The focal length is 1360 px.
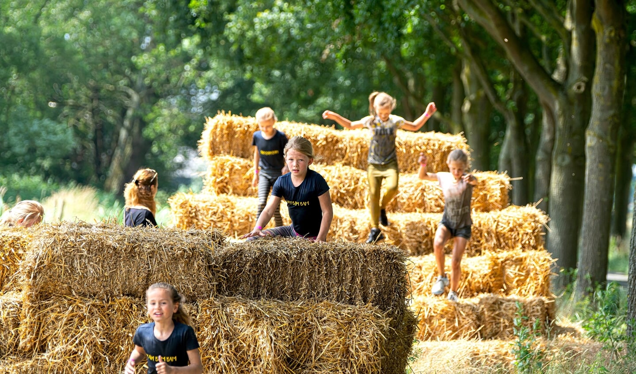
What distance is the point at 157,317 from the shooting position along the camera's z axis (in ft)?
24.5

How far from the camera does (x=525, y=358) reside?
11.9 m

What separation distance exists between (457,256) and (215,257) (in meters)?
5.75

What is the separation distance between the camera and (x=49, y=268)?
30.7 feet

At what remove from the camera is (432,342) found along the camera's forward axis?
1388 centimetres

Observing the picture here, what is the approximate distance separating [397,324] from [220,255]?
4.91 feet

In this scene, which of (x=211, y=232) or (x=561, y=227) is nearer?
(x=211, y=232)

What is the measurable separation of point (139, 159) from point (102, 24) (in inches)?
287

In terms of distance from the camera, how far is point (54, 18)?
199ft

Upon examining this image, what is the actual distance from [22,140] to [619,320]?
4634cm

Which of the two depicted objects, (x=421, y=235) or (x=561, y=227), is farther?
(x=561, y=227)

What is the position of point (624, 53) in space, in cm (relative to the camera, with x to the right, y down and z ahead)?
(416, -181, 1850)

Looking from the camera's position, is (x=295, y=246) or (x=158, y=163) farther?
(x=158, y=163)

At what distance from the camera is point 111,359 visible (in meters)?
9.53

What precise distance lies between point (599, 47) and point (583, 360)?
6.64 m

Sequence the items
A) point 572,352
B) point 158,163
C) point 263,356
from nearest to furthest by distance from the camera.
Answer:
point 263,356
point 572,352
point 158,163

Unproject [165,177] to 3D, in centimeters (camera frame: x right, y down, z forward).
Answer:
(-891, -54, 7994)

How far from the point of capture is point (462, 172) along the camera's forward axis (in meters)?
15.6

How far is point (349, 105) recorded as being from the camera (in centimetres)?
4484

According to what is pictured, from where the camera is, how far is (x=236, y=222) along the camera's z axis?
53.3 ft

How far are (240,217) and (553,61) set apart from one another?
22.0 meters

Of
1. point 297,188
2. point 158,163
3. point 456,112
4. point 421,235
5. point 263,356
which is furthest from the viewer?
point 158,163

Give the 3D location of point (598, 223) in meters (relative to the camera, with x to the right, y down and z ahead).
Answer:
(3.83, 0.50, 18.61)
